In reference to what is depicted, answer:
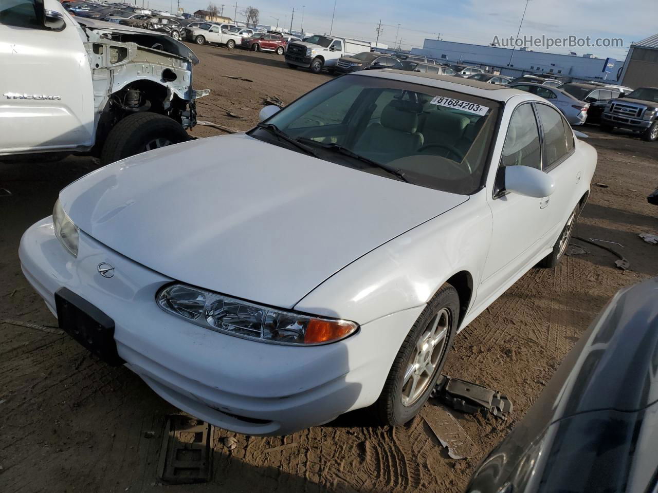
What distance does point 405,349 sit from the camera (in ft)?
7.26

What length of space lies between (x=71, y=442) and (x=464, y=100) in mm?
2773

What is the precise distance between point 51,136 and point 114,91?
78 cm

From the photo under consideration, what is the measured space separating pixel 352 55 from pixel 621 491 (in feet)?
93.4

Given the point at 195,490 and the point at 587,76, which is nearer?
the point at 195,490

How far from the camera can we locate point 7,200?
453 cm

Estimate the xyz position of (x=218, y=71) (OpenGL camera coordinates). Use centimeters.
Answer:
(-359, 571, -1722)

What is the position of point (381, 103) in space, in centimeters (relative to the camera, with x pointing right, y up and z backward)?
(34, 93, -345)

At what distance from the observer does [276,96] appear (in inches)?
528

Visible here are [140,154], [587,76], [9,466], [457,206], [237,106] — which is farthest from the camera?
[587,76]

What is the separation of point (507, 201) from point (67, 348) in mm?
2510

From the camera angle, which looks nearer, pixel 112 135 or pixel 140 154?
pixel 140 154

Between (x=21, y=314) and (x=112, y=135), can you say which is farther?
(x=112, y=135)

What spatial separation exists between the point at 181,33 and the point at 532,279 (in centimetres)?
2975

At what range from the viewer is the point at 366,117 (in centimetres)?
344

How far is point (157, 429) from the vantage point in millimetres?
2371

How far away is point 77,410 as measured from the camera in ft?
7.87

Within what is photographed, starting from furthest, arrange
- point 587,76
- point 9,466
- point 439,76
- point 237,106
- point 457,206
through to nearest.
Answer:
point 587,76
point 237,106
point 439,76
point 457,206
point 9,466

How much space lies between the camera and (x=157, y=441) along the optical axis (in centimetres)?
230

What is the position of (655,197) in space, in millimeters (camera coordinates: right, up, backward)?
(3447, 513, -5582)

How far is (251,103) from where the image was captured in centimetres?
1168

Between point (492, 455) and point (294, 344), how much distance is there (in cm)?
74

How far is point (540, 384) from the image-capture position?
10.3 feet
